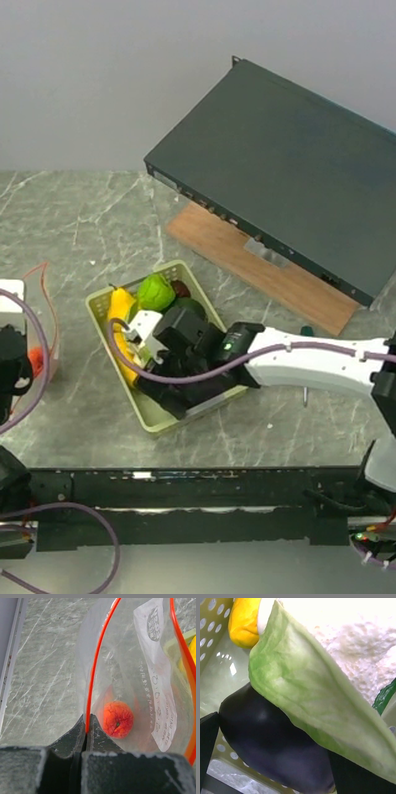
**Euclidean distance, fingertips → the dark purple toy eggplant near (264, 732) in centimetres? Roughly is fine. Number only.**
4

